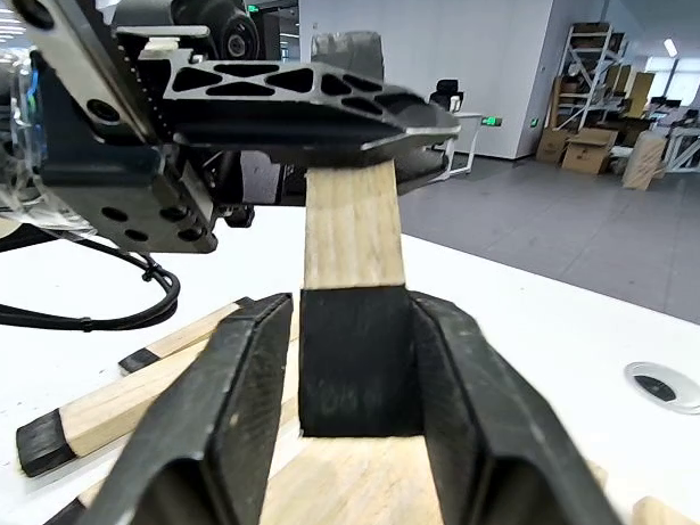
[INFO] point (422, 377) observed depth (inches): 3.2
[INFO] point (136, 96) observed depth (inches): 3.4
[INFO] point (230, 260) observed depth (inches): 19.1
